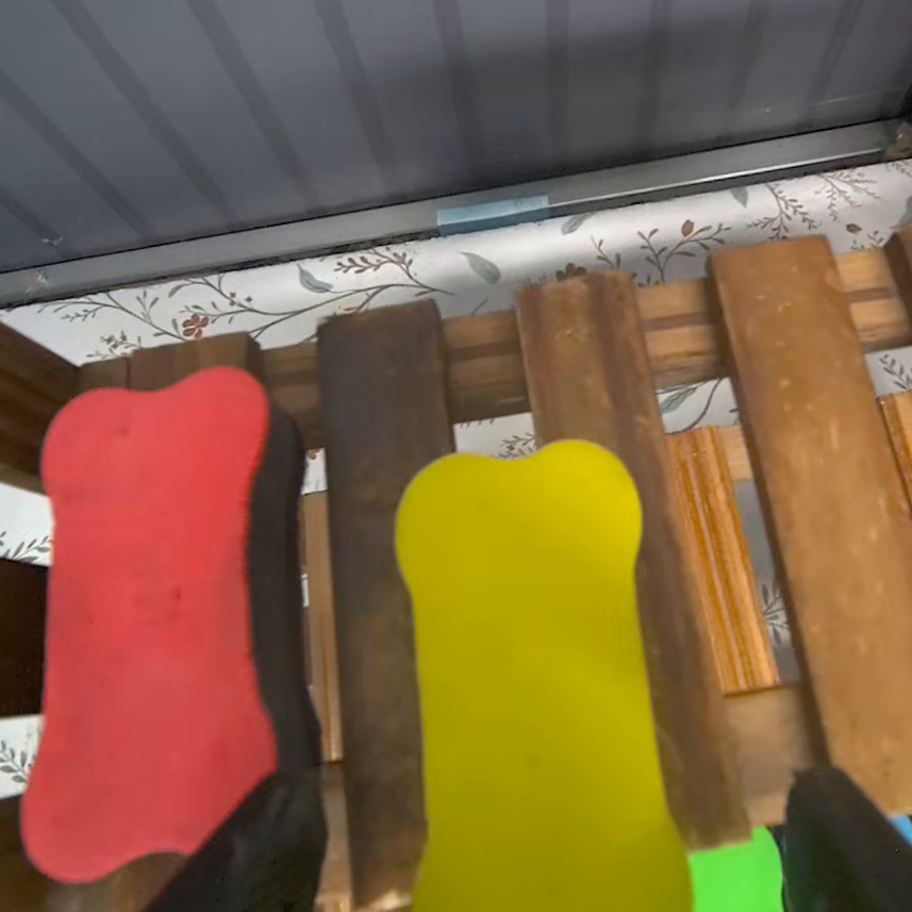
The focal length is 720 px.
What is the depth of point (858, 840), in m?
0.078
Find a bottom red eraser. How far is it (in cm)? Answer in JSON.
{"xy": [156, 735], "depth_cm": 10.2}
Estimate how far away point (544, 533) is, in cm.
10.6
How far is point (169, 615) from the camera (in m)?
0.107
